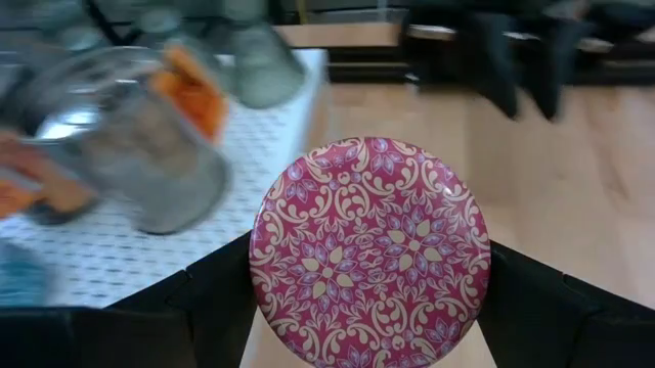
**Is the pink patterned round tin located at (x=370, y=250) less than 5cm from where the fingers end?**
yes

